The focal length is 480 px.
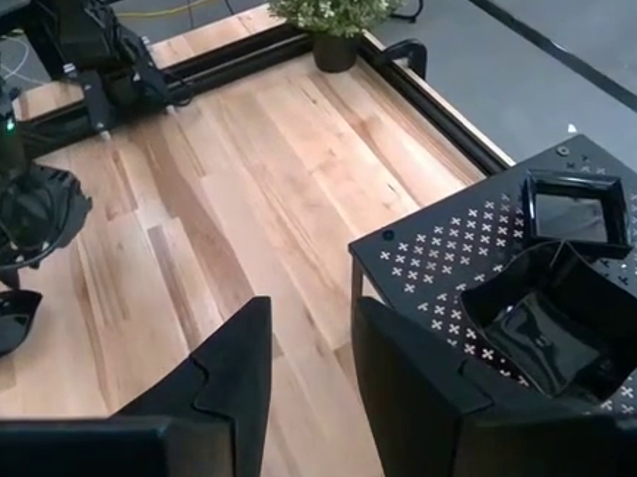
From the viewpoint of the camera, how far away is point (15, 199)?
1.319ft

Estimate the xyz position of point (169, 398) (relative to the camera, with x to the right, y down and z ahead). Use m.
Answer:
(-0.020, 0.021, 0.060)

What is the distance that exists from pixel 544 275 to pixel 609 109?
1873mm

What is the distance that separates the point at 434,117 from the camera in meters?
0.662

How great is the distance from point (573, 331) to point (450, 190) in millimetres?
301

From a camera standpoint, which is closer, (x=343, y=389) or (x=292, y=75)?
(x=343, y=389)

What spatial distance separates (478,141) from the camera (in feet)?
2.023

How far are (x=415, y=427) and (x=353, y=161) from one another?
22.65 inches

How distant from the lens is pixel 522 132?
182.0cm

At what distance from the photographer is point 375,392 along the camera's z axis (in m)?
0.090

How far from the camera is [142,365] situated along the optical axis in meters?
0.483

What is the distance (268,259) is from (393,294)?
9.17 inches

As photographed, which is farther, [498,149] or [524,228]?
[498,149]

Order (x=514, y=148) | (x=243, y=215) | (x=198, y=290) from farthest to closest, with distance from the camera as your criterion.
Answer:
(x=514, y=148), (x=243, y=215), (x=198, y=290)

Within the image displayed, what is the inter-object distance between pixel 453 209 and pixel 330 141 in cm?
30.6

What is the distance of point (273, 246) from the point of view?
561 millimetres

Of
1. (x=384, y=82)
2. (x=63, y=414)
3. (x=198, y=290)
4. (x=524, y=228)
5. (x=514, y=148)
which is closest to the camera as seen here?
(x=524, y=228)

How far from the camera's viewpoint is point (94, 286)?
54.1cm

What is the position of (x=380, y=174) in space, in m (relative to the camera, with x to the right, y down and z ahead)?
(0.077, -0.082, 0.619)

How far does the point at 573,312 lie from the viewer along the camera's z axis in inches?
12.63

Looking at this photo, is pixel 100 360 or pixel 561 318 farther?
pixel 100 360

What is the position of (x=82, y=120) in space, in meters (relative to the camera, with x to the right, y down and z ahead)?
(-0.359, -0.179, 0.687)

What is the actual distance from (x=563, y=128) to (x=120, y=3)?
236.5cm
